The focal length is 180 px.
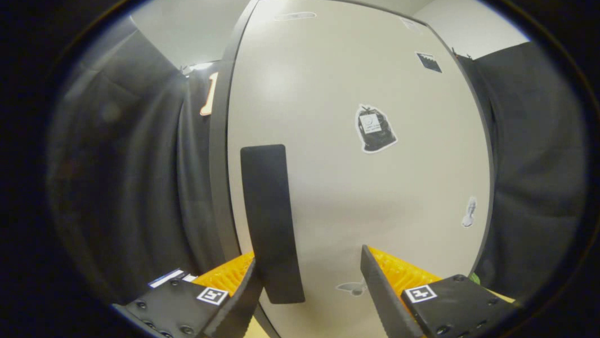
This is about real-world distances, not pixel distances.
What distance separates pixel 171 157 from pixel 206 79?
19.83 inches

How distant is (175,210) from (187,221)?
0.235 ft

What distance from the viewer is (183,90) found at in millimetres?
753

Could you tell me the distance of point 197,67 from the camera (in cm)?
82.5

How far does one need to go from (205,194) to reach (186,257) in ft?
1.11

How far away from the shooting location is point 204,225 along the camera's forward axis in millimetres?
637

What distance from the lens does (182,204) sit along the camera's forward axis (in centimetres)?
63.9

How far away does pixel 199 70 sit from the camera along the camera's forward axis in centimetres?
81.7

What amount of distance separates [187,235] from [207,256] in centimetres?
12.9

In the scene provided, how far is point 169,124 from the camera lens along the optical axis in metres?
0.66

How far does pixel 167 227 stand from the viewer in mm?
562

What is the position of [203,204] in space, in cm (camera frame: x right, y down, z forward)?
(-38.7, 15.6, 65.1)

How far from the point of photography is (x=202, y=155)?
0.69 m

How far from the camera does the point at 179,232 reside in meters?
0.60

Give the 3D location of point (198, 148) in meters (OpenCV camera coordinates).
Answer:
(-0.430, -0.102, 0.697)

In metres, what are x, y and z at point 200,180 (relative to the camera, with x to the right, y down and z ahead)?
(-0.406, 0.049, 0.669)
